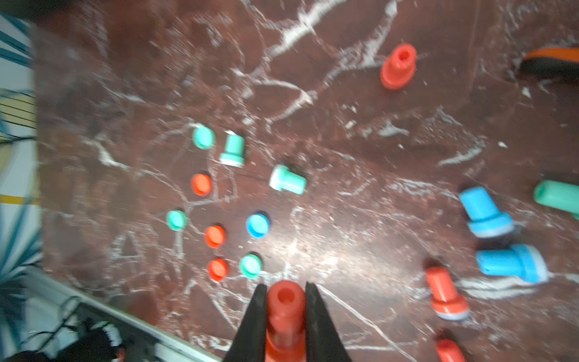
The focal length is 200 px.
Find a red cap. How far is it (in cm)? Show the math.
Location: (399, 68)
Edge pixels: (387, 57), (412, 77)
Span in pixels = √((412 − 387)² + (77 − 57)²) = 32 px
Real span ≈ 2.8 cm
Distance = focal length × real span / span in pixels = 200 × 2.8 / 32 = 17.5 cm
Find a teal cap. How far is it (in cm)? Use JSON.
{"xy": [204, 136], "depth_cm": 26.8}
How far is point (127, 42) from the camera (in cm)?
30.7
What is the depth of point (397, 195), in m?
0.200
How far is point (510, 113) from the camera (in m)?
0.167
